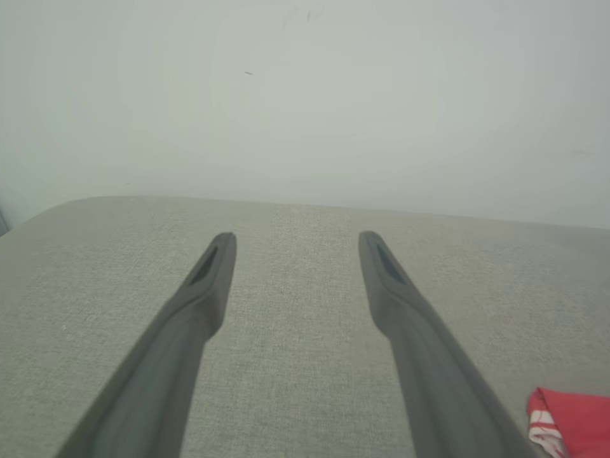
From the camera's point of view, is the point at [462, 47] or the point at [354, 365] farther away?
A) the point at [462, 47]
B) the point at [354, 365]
A
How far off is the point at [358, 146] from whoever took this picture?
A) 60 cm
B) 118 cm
A
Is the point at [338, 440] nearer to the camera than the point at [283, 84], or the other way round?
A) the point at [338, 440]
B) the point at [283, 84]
A
